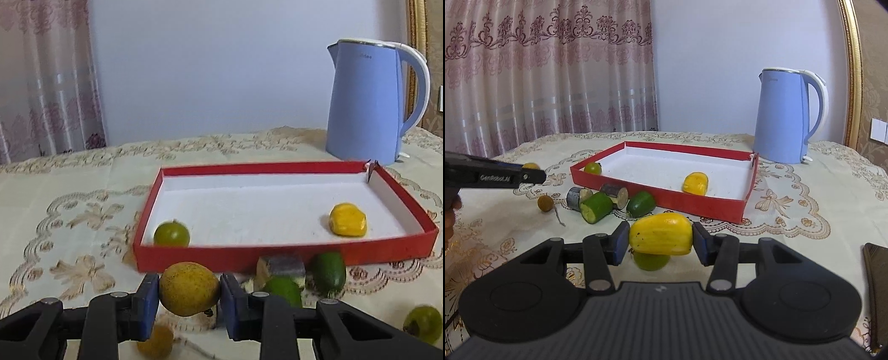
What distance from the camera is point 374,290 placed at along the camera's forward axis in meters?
0.253

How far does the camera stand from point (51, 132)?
3.622 feet

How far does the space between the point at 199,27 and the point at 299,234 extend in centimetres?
103.2

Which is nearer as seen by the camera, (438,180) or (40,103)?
(438,180)

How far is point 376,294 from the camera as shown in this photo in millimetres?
248

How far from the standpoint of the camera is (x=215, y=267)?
0.274 metres

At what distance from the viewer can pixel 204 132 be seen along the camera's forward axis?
4.247 feet

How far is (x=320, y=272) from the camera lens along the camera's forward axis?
0.254 m

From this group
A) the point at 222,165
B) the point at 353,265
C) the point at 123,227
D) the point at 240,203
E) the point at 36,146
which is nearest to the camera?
the point at 353,265

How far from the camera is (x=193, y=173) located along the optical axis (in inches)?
17.22

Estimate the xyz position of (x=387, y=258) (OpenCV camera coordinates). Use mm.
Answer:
(169, 76, 282)

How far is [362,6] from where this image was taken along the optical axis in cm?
92.2

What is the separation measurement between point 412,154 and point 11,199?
78.1 cm

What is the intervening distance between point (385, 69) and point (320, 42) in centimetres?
64.3

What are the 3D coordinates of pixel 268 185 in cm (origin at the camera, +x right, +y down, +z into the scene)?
(6.6, 0.7, 44.2)

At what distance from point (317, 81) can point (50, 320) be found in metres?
1.197

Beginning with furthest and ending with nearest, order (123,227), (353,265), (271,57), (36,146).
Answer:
(271,57), (36,146), (123,227), (353,265)

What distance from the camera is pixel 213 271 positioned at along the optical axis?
10.85 inches

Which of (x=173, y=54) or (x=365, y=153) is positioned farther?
(x=173, y=54)

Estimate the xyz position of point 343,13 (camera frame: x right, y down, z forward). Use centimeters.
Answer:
(44.7, -59.7, 96.1)

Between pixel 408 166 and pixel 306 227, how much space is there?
0.340m

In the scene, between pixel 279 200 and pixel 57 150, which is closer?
pixel 279 200

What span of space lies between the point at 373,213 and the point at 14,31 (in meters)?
1.106
